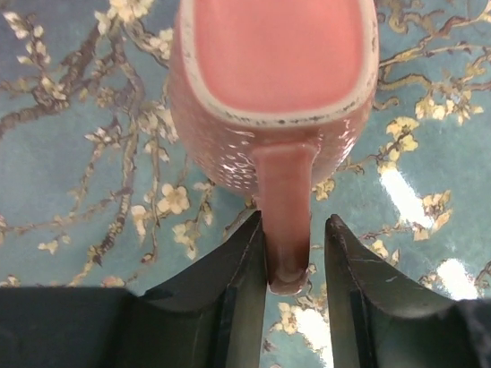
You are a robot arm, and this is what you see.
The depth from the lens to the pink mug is 0.10 m.
